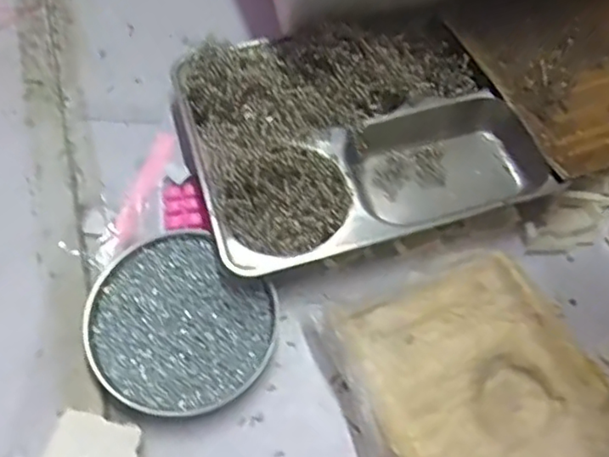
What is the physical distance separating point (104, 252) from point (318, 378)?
0.632 ft

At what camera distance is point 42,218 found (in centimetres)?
48.7

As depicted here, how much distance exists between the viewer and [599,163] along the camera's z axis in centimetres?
48.2

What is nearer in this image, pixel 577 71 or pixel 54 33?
pixel 577 71

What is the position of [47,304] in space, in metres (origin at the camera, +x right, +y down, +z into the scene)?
(-0.193, 0.057, 0.454)

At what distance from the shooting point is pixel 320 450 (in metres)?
0.42

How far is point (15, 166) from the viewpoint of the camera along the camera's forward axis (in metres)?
0.51

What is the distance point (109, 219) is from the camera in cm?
49.4

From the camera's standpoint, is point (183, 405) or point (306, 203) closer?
point (183, 405)

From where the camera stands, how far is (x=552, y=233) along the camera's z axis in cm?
49.7

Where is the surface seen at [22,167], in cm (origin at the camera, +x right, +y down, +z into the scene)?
(-23.7, -5.1, 50.9)

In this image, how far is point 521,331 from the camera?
1.428 ft

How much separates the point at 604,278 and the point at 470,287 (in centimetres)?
12.6

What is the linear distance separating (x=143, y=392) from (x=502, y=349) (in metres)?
0.26

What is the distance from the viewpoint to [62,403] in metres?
0.42

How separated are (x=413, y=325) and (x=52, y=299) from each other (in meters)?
0.27

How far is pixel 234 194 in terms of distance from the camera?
462mm

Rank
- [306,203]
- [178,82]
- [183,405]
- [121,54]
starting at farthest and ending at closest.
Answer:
1. [121,54]
2. [178,82]
3. [306,203]
4. [183,405]

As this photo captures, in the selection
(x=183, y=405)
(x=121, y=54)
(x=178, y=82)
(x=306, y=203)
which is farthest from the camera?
(x=121, y=54)

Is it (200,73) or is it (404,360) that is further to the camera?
(200,73)

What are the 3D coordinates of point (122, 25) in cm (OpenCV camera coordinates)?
(-17.8, -19.9, 59.3)

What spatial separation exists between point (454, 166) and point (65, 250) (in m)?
0.33

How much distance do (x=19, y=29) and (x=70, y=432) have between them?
386 mm
